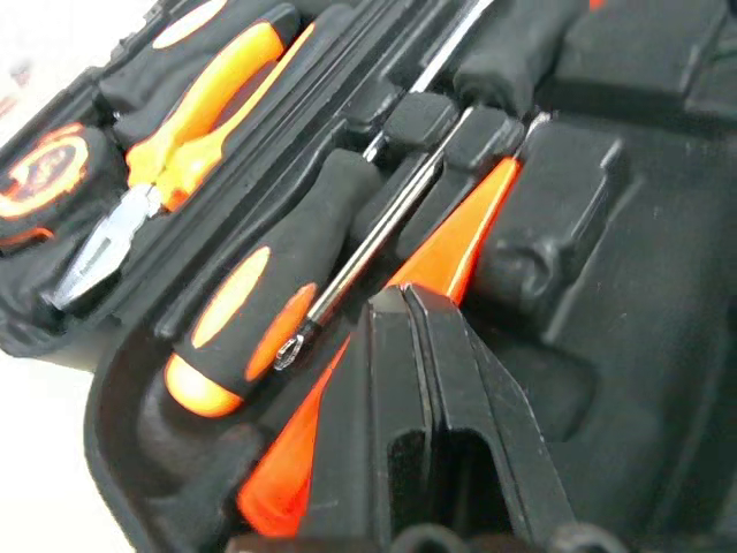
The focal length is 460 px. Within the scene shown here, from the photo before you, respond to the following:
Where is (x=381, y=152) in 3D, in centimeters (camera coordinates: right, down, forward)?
(0.5, -3.7, 13.0)

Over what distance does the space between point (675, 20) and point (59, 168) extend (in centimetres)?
20.6

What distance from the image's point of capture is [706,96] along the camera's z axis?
108 millimetres

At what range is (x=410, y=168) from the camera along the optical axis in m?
0.12

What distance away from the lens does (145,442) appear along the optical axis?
105 mm

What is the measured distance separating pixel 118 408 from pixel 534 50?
143 millimetres

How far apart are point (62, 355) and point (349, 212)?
8.9 cm

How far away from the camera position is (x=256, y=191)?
0.418 feet

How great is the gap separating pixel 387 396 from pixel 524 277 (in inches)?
1.90

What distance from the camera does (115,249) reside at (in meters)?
0.13

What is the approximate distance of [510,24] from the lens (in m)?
0.13

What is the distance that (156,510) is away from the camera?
0.297 ft

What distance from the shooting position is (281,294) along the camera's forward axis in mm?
109

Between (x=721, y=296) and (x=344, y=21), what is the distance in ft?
0.46

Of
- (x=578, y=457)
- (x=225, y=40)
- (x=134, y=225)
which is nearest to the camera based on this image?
(x=578, y=457)

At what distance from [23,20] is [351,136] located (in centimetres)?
29.4

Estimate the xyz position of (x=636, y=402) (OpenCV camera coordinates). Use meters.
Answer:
(0.054, 0.024, 0.089)

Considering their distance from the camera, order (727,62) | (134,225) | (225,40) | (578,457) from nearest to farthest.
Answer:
(578,457)
(727,62)
(134,225)
(225,40)

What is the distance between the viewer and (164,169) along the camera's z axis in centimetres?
15.0

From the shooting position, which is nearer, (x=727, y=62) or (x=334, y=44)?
(x=727, y=62)

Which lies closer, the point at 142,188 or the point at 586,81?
the point at 586,81

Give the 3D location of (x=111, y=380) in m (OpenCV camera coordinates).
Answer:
(-0.060, 0.024, 0.106)

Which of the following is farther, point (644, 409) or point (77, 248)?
point (77, 248)
